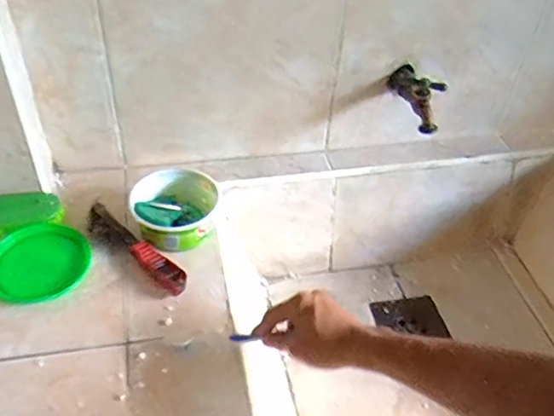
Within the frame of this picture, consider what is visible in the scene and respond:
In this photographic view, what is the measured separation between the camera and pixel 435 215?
936mm

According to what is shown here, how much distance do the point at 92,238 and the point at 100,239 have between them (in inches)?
0.45

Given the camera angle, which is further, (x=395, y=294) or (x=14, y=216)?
(x=395, y=294)

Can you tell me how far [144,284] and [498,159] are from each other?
23.87 inches

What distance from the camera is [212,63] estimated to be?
73.1 cm

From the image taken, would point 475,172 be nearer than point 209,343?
No

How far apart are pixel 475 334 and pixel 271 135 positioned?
1.533 ft

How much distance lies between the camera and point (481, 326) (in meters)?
0.910

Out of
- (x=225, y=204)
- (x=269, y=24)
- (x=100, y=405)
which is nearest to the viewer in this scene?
(x=100, y=405)

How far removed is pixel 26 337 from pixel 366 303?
0.507 m

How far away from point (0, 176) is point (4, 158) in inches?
1.22

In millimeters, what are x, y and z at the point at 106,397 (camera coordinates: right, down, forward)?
(-171, 191, 555)

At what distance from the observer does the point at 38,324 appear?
621 mm

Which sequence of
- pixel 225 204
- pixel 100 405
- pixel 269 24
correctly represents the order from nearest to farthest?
pixel 100 405
pixel 269 24
pixel 225 204

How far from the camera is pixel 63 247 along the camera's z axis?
0.690m

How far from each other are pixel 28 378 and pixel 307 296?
0.297 m

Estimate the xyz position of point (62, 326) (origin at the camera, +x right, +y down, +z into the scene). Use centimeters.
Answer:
(-24.1, 13.3, 62.0)

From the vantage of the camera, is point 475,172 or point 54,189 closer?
point 54,189

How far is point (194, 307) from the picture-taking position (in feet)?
2.092

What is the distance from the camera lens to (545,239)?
890mm

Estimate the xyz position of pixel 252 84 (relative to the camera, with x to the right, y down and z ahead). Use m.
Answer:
(-0.034, -0.172, 0.769)

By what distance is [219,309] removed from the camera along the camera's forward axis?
641 mm

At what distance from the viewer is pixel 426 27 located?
77.1 cm
